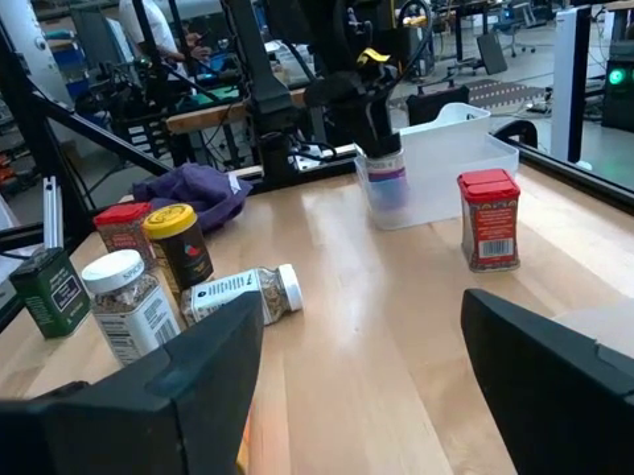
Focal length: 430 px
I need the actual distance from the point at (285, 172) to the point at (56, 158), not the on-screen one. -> 39.3 cm
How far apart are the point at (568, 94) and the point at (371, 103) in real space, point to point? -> 233.7 cm
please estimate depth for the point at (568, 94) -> 228.7 cm
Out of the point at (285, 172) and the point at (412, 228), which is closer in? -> the point at (412, 228)
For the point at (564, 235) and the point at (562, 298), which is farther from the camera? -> the point at (564, 235)
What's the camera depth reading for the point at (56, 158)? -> 72.8 cm
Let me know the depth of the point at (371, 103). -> 46.7 cm
